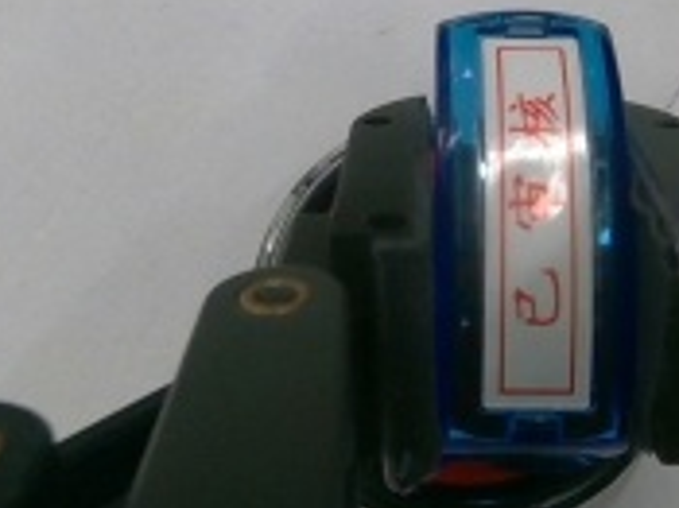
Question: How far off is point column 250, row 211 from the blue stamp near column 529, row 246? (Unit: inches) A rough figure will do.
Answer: 3

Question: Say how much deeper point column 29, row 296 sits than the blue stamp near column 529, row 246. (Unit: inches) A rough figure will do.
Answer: 2

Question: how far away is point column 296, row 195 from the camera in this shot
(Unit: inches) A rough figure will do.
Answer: 5

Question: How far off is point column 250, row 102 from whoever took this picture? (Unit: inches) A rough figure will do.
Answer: 6

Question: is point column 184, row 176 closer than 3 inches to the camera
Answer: No

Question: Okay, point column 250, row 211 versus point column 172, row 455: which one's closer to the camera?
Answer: point column 172, row 455

